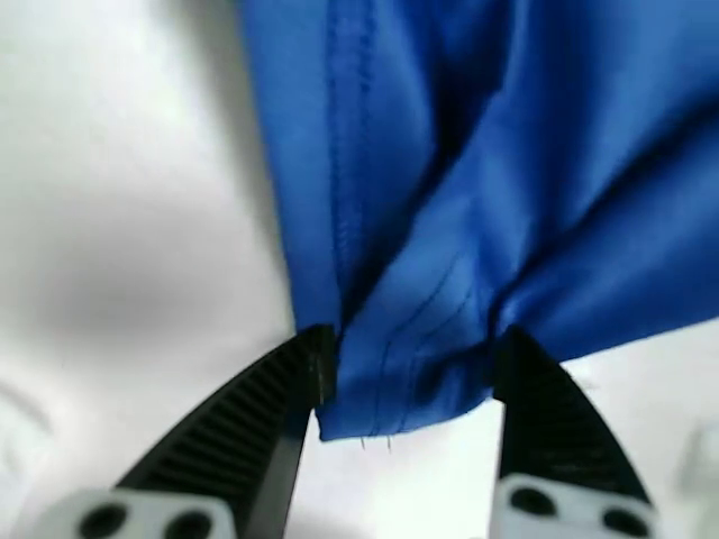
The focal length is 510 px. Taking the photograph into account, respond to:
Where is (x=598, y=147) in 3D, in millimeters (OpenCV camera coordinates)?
(52, -24, 106)

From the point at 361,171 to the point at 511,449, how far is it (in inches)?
2.38

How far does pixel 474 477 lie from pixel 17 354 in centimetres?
12.7

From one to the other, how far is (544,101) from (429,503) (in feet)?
0.379

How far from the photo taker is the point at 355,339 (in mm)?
127

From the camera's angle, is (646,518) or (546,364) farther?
(546,364)

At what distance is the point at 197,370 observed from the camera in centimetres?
13.0

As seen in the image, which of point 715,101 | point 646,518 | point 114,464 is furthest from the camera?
point 114,464

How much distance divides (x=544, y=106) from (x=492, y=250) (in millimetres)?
33

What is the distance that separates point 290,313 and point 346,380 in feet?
0.079

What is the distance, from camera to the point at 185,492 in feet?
0.261

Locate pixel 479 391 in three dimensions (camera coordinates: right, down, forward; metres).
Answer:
(0.033, 0.033, 0.130)

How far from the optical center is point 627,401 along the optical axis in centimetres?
13.5

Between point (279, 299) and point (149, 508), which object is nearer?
point (149, 508)

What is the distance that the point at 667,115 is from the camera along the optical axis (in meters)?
0.105

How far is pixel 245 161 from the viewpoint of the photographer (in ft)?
0.341

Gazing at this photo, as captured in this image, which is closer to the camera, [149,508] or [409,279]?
[149,508]

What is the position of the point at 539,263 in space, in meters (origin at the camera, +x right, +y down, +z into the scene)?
(0.045, 0.000, 0.121)

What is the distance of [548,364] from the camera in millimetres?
107

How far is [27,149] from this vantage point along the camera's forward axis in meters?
0.102

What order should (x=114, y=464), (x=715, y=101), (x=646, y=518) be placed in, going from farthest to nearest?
(x=114, y=464)
(x=715, y=101)
(x=646, y=518)

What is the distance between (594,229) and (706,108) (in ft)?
0.105

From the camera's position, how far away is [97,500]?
0.240ft
